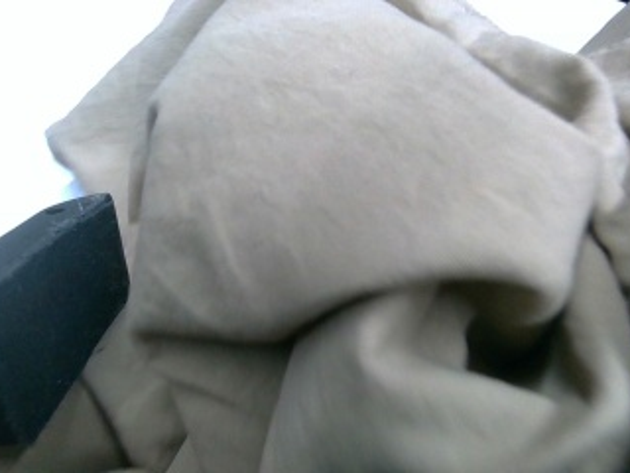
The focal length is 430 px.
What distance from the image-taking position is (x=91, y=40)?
0.232 meters

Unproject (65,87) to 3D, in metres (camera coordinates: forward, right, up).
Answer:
(0.211, -0.123, 0.074)

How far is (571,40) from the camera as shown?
288 mm

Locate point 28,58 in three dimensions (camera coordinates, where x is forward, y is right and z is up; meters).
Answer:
(0.219, -0.147, 0.092)

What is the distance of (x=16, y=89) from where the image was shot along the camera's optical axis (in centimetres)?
20.7

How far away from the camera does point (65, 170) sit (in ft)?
0.608

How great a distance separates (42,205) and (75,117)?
0.044m

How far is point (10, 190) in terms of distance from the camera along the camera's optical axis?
0.177 m

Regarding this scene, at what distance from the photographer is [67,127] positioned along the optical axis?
18.9 cm

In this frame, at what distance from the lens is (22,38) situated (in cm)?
22.5

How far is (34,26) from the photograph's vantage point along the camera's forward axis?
0.231 m

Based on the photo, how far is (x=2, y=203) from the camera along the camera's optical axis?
17.3 centimetres

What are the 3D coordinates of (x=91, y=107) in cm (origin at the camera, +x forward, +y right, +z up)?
(19.2, -10.1, 5.8)
